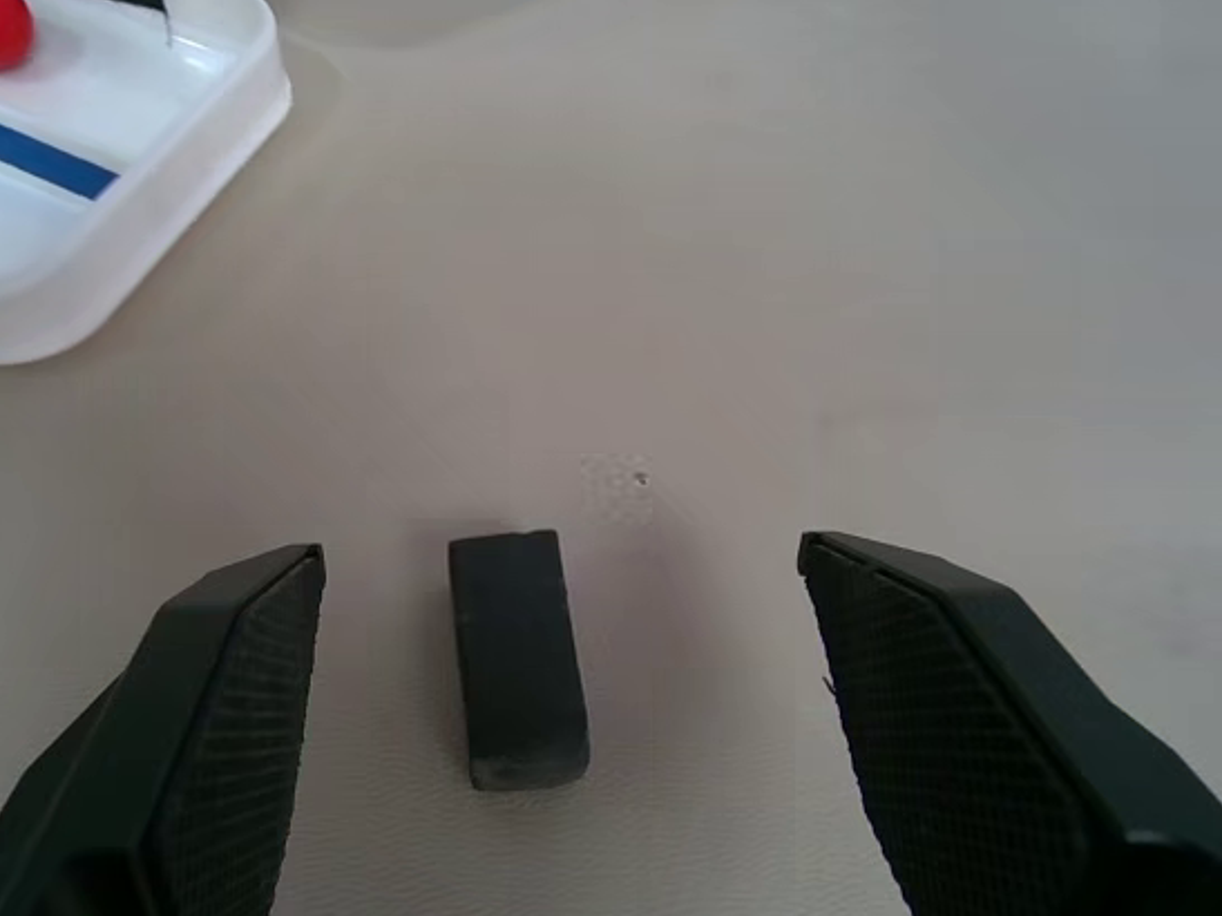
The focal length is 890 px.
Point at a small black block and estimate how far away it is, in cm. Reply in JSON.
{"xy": [519, 657], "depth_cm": 11.7}
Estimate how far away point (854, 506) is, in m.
0.14
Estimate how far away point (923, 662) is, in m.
0.07
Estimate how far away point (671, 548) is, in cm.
13.9
